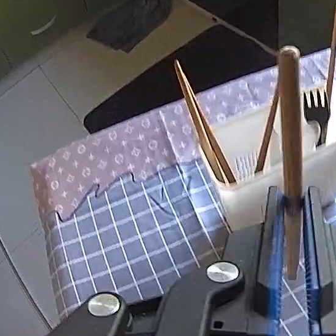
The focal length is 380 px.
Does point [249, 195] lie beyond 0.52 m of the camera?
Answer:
no
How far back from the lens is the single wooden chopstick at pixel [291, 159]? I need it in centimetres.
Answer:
approx. 10.5 cm
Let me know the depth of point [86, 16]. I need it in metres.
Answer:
approx. 1.807 m
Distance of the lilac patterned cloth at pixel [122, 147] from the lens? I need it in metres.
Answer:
approx. 0.542 m
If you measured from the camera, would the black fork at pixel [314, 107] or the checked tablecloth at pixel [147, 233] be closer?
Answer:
the black fork
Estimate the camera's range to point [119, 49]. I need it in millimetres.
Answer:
approx. 1758 mm
